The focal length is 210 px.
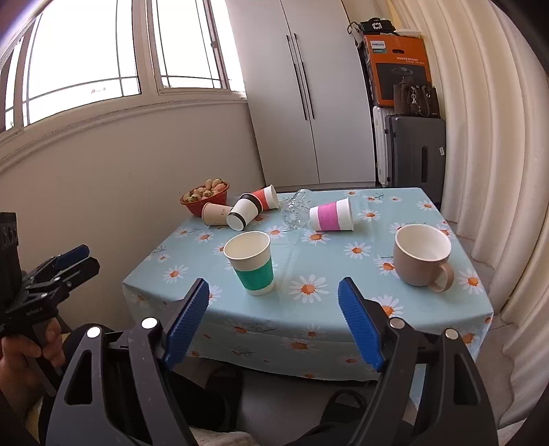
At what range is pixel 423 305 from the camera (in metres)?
0.239

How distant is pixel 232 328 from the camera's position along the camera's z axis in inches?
13.39

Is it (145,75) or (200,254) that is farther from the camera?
(145,75)

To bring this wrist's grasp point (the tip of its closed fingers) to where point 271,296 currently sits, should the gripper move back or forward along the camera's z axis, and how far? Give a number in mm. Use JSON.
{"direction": "forward", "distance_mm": 209}

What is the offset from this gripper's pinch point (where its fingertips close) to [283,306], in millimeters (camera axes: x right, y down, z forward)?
(18, 87, 185)

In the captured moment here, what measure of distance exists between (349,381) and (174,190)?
3.571 ft

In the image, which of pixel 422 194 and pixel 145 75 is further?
pixel 145 75

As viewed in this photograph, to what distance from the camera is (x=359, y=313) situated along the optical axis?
8.5 centimetres

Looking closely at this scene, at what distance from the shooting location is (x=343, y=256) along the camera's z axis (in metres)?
0.385

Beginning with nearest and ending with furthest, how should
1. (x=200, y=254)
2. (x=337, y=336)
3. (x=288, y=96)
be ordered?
1. (x=337, y=336)
2. (x=200, y=254)
3. (x=288, y=96)

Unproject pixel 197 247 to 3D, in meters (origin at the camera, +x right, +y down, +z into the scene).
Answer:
(-0.194, 0.050, 0.530)

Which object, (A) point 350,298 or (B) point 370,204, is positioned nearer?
(A) point 350,298

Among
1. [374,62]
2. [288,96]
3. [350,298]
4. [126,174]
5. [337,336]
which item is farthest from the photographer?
[288,96]

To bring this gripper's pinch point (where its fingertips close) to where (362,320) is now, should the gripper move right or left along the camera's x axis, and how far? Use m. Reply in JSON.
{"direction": "right", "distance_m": 0.039}

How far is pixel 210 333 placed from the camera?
0.391 m

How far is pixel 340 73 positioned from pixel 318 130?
21.04 inches

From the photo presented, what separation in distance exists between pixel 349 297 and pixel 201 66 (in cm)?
165.8

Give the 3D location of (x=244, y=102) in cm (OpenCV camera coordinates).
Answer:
(-23.6, -109.6, 158.9)

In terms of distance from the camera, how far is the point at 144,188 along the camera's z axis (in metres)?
0.793

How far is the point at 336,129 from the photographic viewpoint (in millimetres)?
1511

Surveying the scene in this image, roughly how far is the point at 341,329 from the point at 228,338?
23.0 cm

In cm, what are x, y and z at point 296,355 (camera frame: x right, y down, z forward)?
(4.5, 23.2, 33.2)

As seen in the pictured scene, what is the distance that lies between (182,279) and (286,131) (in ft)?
5.149

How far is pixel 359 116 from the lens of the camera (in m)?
1.389

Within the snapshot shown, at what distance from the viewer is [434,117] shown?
2.744 ft

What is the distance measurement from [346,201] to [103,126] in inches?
34.76

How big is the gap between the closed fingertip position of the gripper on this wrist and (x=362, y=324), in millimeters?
63
